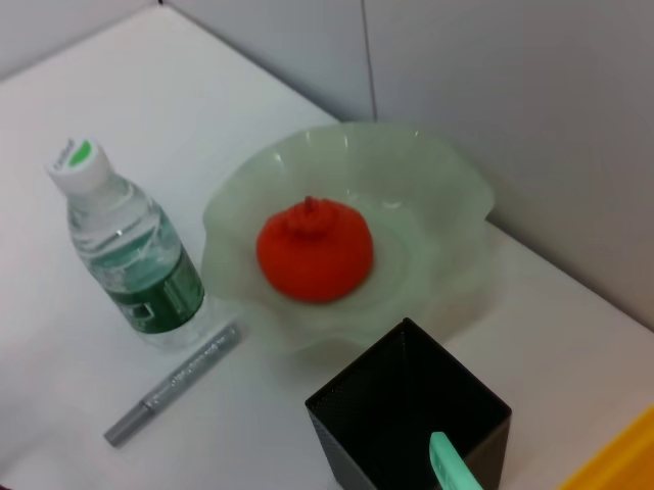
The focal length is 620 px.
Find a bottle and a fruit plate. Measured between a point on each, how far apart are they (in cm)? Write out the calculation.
Bottle: at (126, 240), depth ~ 37.5 cm
Fruit plate: at (423, 201), depth ~ 49.5 cm
Difference across the image ~ 20.0 cm
Depth difference = 49.5 - 37.5 = 12.0 cm
Total distance = sqrt(difference across the image**2 + depth difference**2) = sqrt(20.0**2 + 12.0**2) = 23.3 cm
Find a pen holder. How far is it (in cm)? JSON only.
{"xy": [375, 415], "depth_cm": 36.8}
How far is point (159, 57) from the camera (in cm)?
71.9
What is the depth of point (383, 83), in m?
0.529
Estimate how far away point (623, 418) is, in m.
0.388
